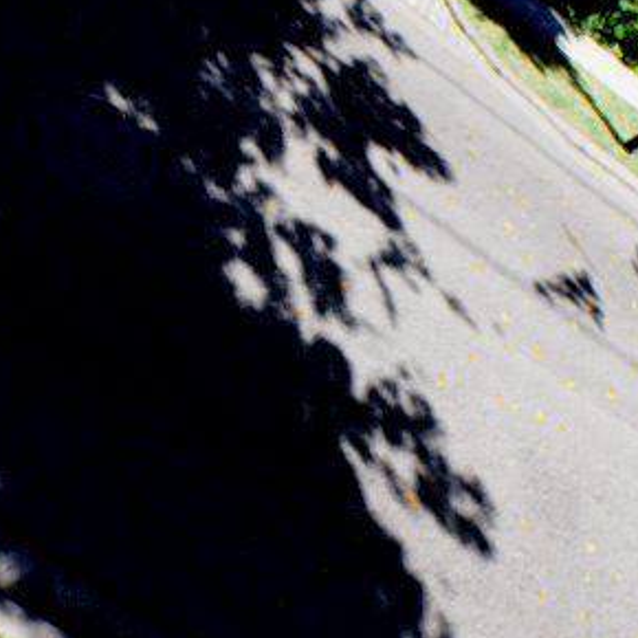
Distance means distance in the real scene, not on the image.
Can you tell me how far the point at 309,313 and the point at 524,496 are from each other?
8.09 feet

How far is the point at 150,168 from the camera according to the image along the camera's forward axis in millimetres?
5838

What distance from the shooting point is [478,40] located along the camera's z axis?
10445 millimetres

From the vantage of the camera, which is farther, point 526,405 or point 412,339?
point 526,405

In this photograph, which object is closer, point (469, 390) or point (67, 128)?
point (67, 128)

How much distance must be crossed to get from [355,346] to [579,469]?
257cm

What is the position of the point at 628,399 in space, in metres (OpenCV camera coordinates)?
(3.16, 0.85, 8.21)

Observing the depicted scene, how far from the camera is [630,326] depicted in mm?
9022

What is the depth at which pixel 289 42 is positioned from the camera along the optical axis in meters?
7.94

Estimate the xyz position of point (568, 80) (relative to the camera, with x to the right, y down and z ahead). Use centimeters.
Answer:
(359, -357, 1147)

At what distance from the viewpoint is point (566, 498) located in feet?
22.5

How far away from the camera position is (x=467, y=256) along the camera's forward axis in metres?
7.85

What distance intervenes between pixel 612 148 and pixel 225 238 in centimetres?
729

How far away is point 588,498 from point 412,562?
2.32 meters

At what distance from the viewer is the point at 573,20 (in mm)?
12659

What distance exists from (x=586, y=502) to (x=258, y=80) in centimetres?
513

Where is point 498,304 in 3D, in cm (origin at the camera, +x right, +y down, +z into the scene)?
(176, -15, 773)

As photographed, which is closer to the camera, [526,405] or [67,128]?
[67,128]

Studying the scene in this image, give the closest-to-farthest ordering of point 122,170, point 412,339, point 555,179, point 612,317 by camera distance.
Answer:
point 122,170
point 412,339
point 612,317
point 555,179

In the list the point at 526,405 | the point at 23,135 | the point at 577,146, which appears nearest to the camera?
the point at 23,135

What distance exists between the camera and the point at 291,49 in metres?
7.90

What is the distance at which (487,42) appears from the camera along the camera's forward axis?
416 inches

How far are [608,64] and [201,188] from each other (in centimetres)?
923
